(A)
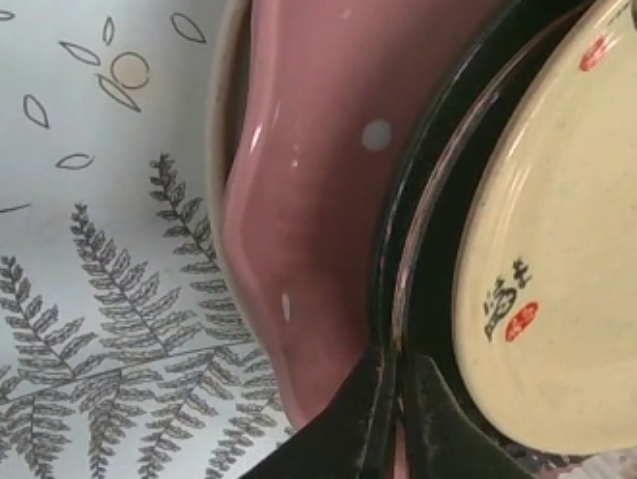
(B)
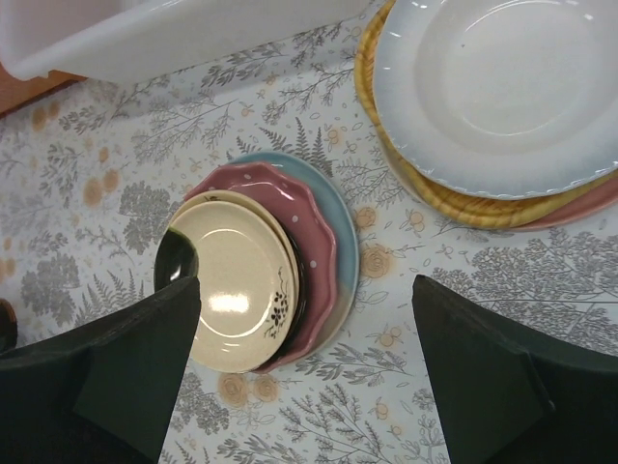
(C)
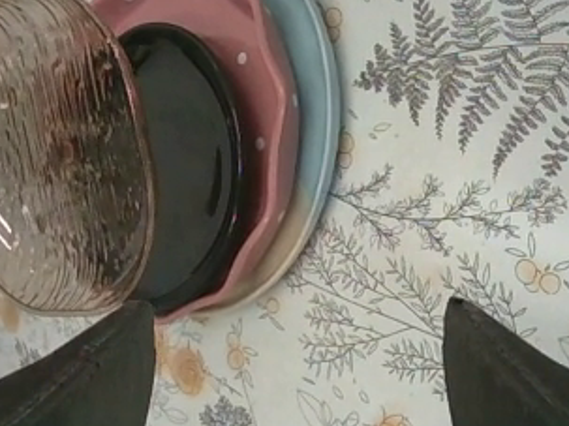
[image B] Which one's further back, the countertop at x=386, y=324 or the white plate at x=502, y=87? countertop
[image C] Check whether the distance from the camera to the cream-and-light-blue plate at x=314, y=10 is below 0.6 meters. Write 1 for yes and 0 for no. 1
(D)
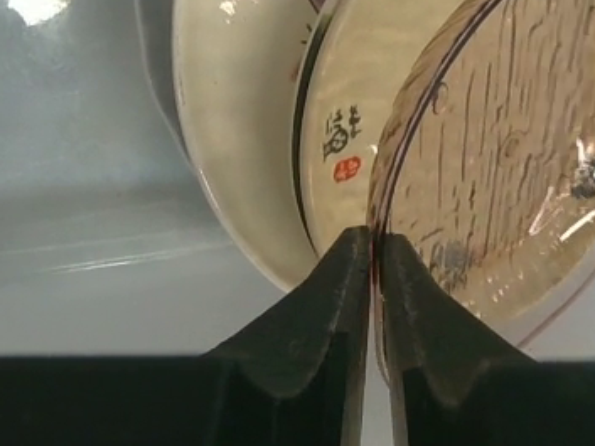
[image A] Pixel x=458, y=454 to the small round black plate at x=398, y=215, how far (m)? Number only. 0.070
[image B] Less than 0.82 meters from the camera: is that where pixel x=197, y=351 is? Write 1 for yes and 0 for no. 1
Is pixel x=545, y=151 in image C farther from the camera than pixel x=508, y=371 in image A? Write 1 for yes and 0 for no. 1
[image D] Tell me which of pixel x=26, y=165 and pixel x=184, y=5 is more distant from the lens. pixel x=26, y=165
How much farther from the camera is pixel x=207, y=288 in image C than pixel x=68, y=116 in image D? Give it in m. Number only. 0.139
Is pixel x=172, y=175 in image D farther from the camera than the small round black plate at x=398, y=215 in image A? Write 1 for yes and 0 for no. 1
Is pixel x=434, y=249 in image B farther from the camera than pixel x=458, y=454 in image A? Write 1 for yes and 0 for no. 1
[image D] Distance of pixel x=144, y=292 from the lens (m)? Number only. 0.260
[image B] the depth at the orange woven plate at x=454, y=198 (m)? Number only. 0.271
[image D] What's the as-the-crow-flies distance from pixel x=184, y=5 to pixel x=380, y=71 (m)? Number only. 0.057
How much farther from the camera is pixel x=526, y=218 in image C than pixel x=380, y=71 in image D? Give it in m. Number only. 0.099
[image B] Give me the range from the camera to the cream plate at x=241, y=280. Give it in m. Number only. 0.339
